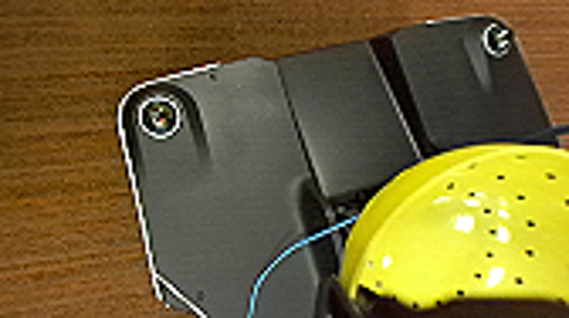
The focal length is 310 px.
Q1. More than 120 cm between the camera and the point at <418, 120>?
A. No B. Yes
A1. A

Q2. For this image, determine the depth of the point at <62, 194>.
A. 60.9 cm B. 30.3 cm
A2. A

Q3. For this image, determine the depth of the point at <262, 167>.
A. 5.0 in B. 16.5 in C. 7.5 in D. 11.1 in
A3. B

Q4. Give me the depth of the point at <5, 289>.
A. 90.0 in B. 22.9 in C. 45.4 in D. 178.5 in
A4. B

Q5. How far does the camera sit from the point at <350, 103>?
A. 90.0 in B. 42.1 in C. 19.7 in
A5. C

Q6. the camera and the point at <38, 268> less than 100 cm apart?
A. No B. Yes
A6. B

